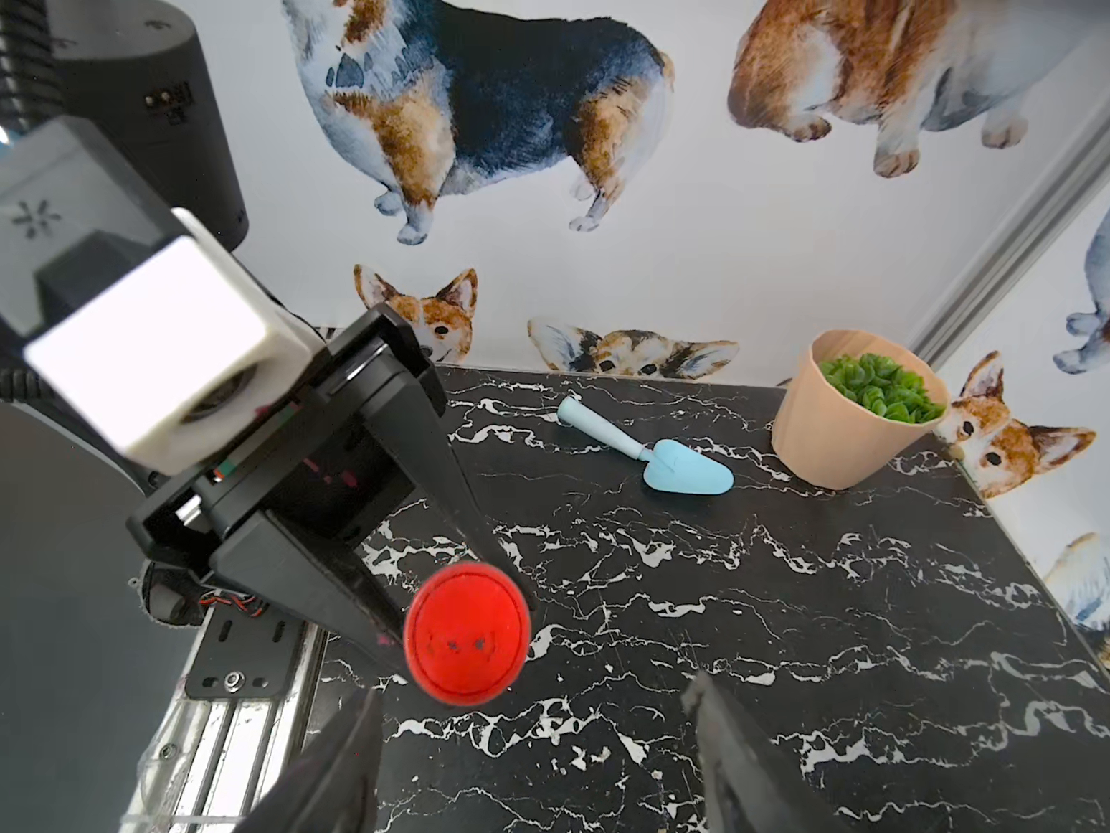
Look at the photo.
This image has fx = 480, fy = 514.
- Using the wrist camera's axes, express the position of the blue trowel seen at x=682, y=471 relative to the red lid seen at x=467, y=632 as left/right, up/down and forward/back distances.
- right: 17.1 cm; up: 1.1 cm; forward: 39.7 cm
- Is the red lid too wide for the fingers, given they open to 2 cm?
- yes
